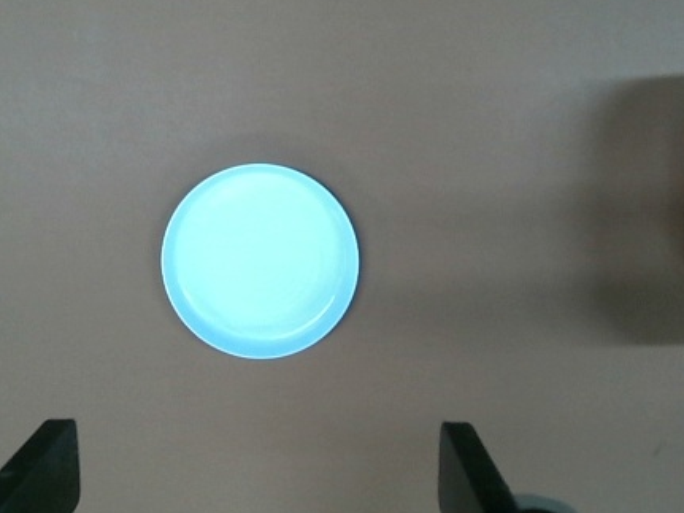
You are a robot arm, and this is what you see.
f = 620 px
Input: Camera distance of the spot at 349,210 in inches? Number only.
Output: 23.3
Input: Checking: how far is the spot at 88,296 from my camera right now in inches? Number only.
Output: 23.2
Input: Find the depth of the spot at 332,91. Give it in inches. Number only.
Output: 22.5
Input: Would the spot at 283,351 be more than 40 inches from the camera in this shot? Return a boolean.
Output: false
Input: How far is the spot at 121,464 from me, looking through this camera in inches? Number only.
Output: 24.4
